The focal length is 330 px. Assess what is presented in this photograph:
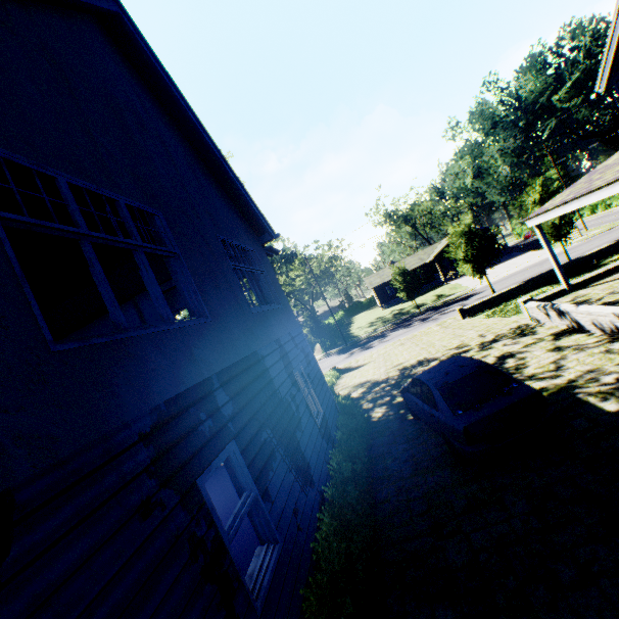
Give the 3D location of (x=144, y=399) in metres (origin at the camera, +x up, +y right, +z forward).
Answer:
(-0.94, -1.71, 3.43)

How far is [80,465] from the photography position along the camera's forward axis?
255cm

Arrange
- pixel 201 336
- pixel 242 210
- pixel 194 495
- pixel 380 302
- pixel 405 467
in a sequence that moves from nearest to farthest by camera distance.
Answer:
pixel 194 495 < pixel 201 336 < pixel 405 467 < pixel 242 210 < pixel 380 302

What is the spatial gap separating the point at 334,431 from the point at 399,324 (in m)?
29.1

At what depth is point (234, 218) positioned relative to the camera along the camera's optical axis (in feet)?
32.4

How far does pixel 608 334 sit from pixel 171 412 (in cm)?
1156

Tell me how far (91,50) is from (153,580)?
804cm

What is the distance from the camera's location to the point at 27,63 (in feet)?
13.3

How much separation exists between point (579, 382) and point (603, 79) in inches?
503

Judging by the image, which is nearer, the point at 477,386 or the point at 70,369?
the point at 70,369

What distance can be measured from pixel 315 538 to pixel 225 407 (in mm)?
2897

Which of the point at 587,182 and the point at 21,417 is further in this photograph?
the point at 587,182

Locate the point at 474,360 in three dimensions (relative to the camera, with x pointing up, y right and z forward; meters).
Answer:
(-1.17, 3.85, 7.59)

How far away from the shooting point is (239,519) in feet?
13.1

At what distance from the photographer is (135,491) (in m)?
2.88

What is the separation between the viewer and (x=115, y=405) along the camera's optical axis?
10.1 ft

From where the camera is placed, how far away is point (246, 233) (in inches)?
411

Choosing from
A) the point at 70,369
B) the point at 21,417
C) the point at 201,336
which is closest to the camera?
the point at 21,417

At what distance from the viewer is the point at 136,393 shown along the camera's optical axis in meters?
3.37

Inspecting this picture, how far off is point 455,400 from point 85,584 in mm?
6308

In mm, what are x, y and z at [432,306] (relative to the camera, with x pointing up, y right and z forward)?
(324, 14188, 37477)

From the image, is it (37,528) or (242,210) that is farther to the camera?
(242,210)

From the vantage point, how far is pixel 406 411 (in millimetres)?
10748
